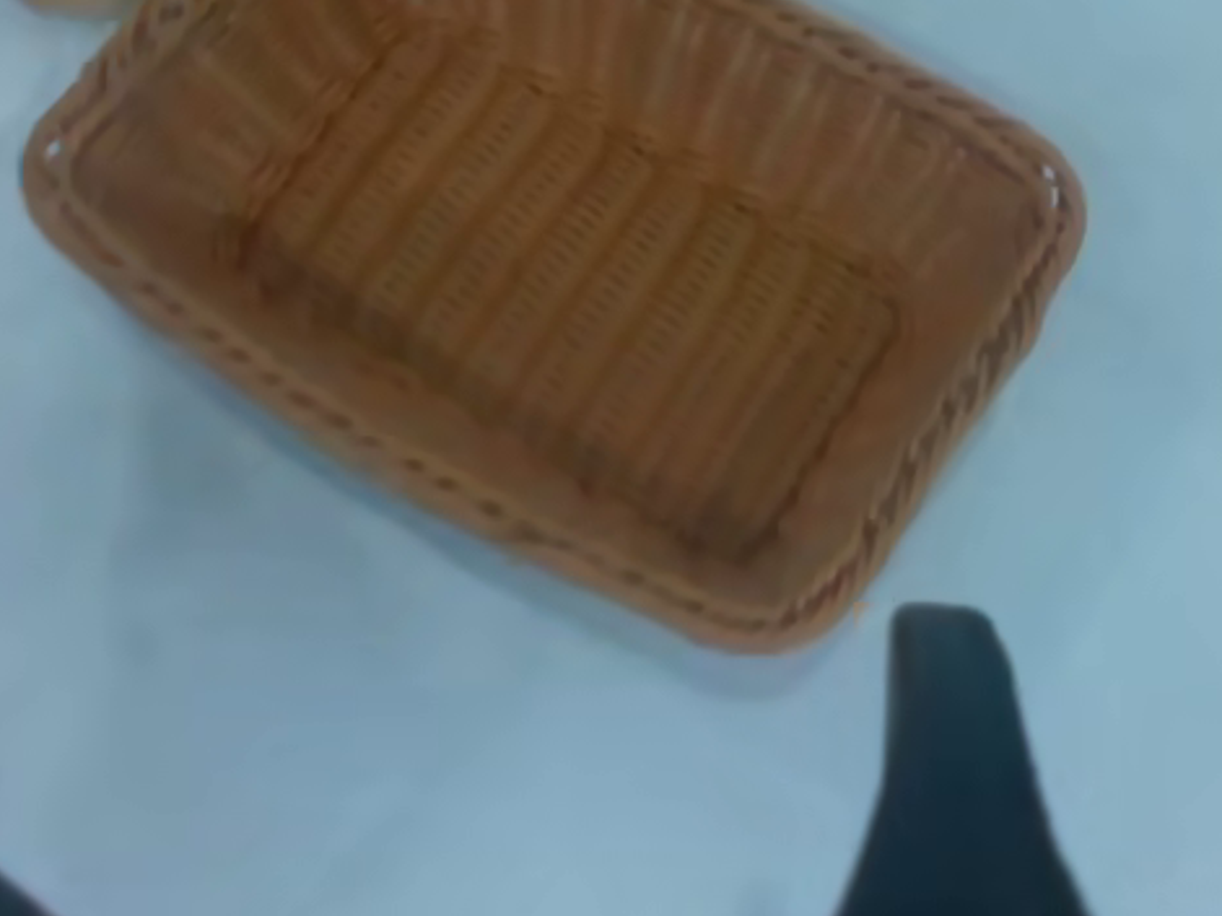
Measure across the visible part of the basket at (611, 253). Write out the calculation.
Real size: about 28.8 cm
Edges: (148, 0), (953, 441)
Size in pixels = sqrt((953 - 148)^2 + (441 - 0)^2) = 918 px
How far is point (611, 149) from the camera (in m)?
0.586
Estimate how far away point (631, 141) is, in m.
0.587
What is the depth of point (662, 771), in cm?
51.4
